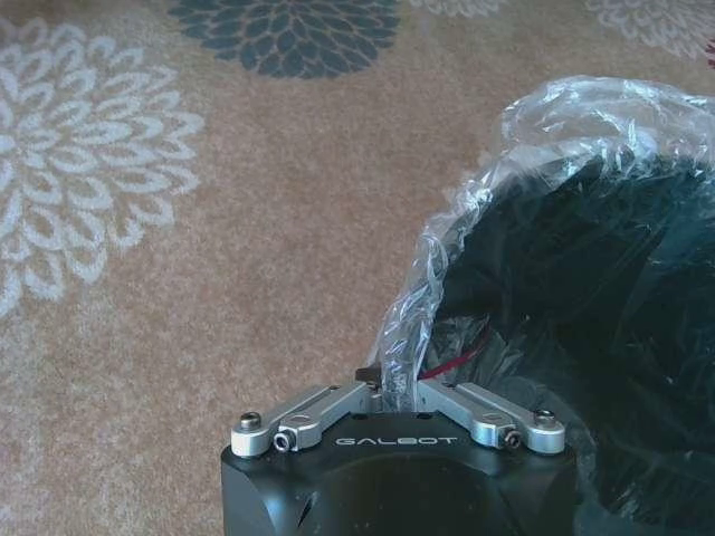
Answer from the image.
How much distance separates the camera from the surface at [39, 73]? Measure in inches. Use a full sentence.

The depth of the surface at [39, 73] is 22.2 inches.

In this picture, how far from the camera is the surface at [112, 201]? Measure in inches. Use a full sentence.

Looking through the camera, the surface at [112, 201] is about 19.6 inches away.

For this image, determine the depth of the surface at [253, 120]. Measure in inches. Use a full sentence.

Relative to the camera, the surface at [253, 120] sits at a depth of 23.2 inches.

